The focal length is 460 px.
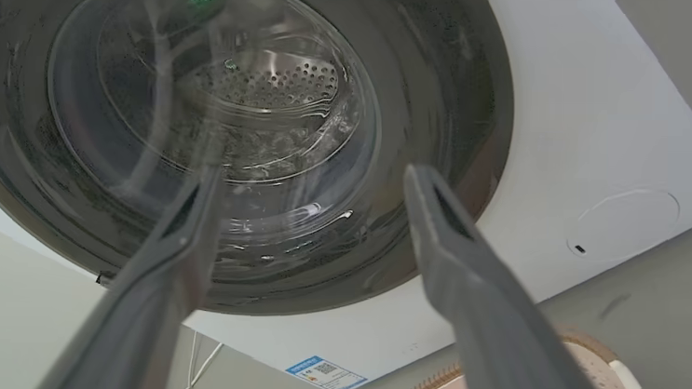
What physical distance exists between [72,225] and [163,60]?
209 millimetres

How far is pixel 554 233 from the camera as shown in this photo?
541 mm

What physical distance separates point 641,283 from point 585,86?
297 mm

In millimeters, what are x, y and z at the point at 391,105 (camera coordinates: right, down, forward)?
(38, -77, 397)

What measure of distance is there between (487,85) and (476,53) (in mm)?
29

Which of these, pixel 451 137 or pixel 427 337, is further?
pixel 427 337

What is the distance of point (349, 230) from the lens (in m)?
0.50

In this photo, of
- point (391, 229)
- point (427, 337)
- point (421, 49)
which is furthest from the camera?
point (427, 337)

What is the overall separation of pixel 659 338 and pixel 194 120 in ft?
1.83

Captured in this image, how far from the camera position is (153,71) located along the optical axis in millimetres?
426

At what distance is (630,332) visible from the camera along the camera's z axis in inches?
22.08

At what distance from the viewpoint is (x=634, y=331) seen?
22.02 inches

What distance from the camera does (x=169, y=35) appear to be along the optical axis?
39.9 cm

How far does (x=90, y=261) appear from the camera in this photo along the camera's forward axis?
0.50 metres

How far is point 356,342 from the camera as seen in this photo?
27.00 inches

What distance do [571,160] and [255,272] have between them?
0.35 m

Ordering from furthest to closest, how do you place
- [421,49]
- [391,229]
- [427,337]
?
1. [427,337]
2. [391,229]
3. [421,49]

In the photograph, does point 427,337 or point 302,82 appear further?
point 427,337

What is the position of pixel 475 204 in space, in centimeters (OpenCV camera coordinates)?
(11.7, 0.8, 43.8)

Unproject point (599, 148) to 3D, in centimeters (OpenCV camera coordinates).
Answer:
(24.1, -4.5, 45.9)

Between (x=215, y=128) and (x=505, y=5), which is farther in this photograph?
(x=215, y=128)

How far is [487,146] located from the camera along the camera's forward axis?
0.40 metres

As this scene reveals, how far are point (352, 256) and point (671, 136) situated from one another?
0.33 metres
